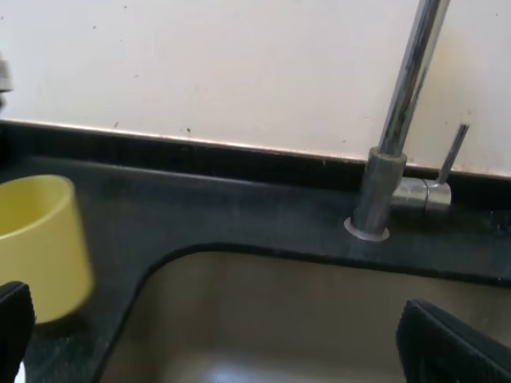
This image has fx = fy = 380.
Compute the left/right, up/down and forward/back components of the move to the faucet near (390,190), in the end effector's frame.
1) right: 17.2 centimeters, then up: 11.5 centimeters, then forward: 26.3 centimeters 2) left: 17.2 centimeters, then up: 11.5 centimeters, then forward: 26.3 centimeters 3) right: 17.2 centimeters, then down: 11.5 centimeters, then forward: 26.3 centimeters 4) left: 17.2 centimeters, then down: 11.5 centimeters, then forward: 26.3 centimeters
3
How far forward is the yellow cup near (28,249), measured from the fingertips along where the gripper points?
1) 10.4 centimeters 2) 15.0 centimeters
1
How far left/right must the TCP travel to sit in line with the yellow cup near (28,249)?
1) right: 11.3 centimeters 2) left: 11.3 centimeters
2
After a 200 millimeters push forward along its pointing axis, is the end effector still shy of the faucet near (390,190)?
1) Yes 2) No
1
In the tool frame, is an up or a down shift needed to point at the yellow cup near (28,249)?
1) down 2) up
1
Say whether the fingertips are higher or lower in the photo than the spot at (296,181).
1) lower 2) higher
1
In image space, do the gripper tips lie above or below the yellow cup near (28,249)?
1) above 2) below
2
